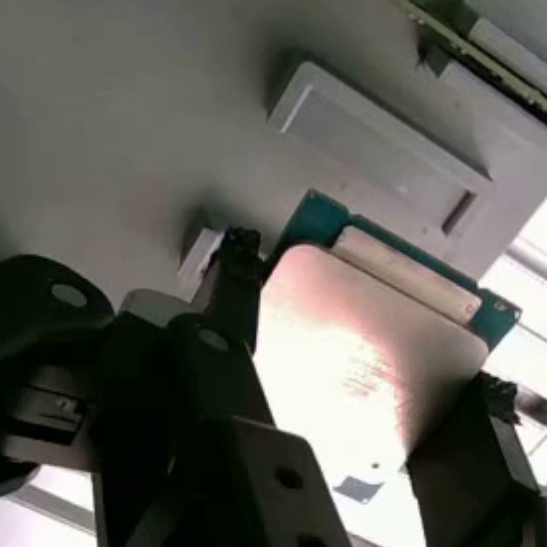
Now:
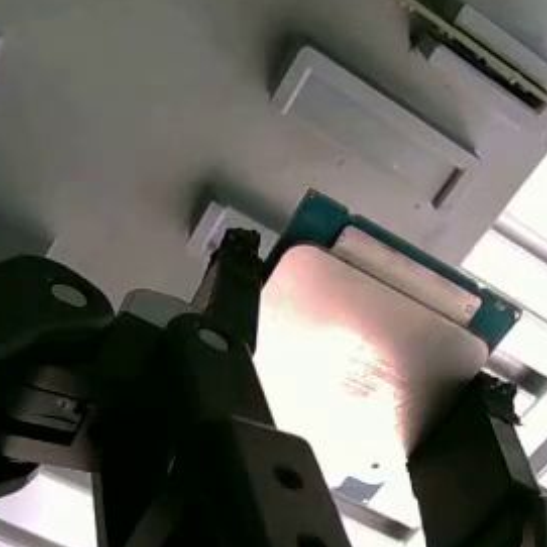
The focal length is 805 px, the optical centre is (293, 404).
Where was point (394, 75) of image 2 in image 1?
[401, 92]
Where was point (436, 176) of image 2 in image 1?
[446, 200]
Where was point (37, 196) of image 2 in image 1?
[17, 221]
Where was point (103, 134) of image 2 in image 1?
[88, 154]
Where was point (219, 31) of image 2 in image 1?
[211, 44]
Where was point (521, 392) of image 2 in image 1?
[533, 421]
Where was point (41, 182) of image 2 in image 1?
[21, 206]
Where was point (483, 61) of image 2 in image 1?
[499, 78]
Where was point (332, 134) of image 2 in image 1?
[333, 155]
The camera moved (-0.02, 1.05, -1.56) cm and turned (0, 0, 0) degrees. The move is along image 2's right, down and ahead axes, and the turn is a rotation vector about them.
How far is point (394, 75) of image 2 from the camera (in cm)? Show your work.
In image 1: (401, 92)
Lens distortion: small
With the camera's turn undone = (401, 92) rotated by (0, 0, 0) degrees = (401, 92)
Shift in y = 92 - 75 = 17 px
Pixels from centre = 92 - 404 = -312 px
Depth = (focal length * move down - pixels from centre * move ahead) / shift = (805 * 1.05 - (-312) * (-1.56)) / 17 = (845.25 - 486.72) / 17 = 358.53 / 17 = 21.1 cm
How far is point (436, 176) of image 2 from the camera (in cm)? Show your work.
In image 1: (446, 200)
Lens distortion: small
With the camera's turn undone = (446, 200) rotated by (0, 0, 0) degrees = (446, 200)
Shift in y = 200 - 176 = 24 px
Pixels from centre = 200 - 404 = -204 px
Depth = (focal length * move down - pixels from centre * move ahead) / shift = (805 * 1.05 - (-204) * (-1.56)) / 24 = (845.25 - 318.24) / 24 = 527.01 / 24 = 22.0 cm
